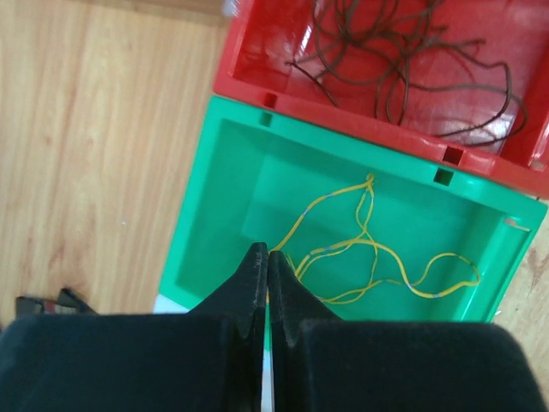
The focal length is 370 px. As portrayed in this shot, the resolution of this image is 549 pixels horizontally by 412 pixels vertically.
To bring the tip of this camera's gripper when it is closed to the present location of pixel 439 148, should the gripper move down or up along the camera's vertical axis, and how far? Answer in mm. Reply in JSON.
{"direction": "up", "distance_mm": 45}

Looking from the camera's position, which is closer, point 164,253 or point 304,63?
point 304,63

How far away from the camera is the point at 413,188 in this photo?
0.238 meters

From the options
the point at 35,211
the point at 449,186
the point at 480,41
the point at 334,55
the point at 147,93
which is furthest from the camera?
the point at 35,211

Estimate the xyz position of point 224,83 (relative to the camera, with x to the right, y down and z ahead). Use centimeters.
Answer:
(-2.6, -6.4, 19.3)

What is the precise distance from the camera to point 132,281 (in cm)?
32.7

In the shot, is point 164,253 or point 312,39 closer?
point 312,39

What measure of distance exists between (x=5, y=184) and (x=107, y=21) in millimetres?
199

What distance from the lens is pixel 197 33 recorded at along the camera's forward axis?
0.283m

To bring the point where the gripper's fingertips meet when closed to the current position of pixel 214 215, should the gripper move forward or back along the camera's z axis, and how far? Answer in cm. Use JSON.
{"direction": "forward", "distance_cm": 7.5}

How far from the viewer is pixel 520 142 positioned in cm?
19.4

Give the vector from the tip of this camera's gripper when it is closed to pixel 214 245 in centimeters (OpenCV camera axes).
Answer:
(-3.7, 0.6, 8.8)

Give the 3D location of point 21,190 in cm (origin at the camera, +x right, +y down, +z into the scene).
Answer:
(-25.3, -1.6, 36.5)

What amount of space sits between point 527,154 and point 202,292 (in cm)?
18.7

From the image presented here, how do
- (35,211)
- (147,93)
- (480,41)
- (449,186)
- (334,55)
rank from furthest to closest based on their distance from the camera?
1. (35,211)
2. (147,93)
3. (334,55)
4. (480,41)
5. (449,186)

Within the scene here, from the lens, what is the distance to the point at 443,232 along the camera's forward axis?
234 mm

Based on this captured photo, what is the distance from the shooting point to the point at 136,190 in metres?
0.317

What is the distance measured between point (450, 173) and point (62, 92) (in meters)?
0.334

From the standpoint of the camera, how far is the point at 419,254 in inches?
9.45

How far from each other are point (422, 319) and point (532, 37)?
179mm

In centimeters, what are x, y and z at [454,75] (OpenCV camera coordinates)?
(10.8, -7.8, 22.3)

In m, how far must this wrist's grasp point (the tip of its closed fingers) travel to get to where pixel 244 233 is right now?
0.133

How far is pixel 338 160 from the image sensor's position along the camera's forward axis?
253mm

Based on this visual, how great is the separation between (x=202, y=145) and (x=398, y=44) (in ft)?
0.453

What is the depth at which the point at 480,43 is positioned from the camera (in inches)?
8.55

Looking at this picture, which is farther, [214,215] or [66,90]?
[66,90]

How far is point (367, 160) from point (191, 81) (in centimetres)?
17.6
